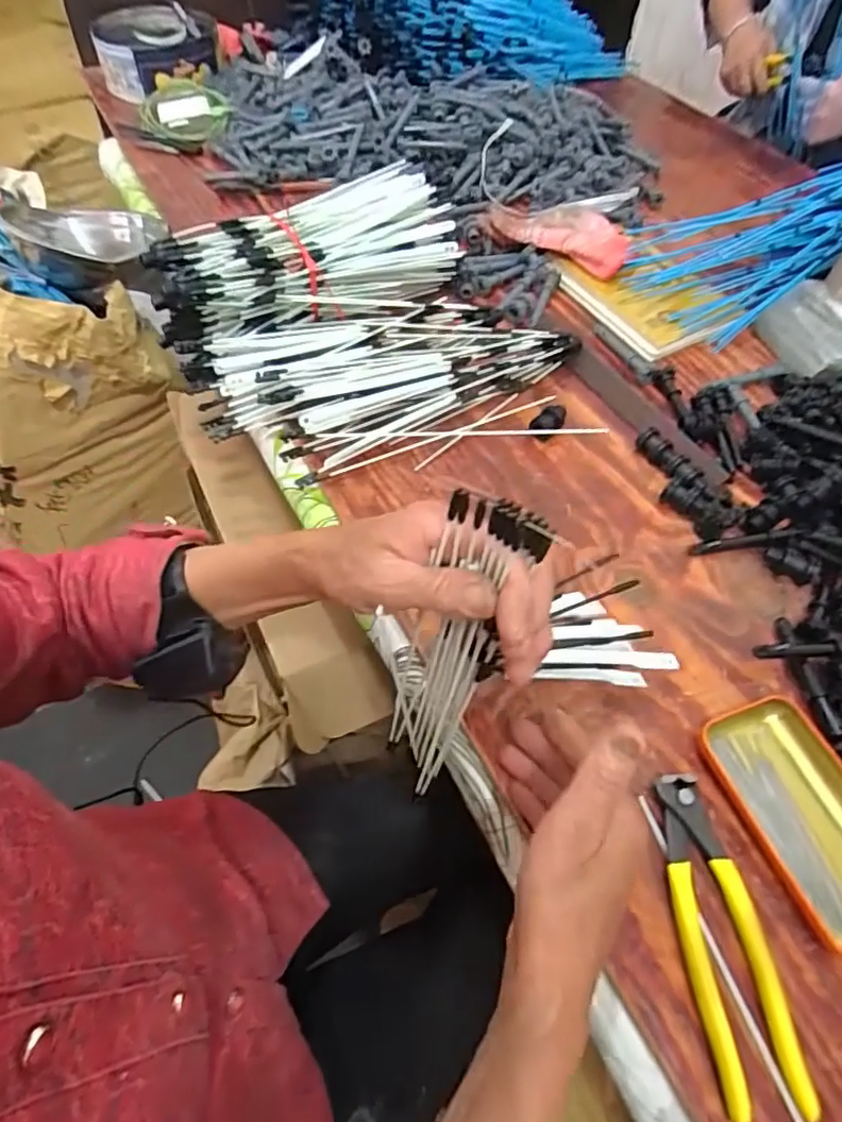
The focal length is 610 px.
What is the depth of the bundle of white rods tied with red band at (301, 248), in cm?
61.0
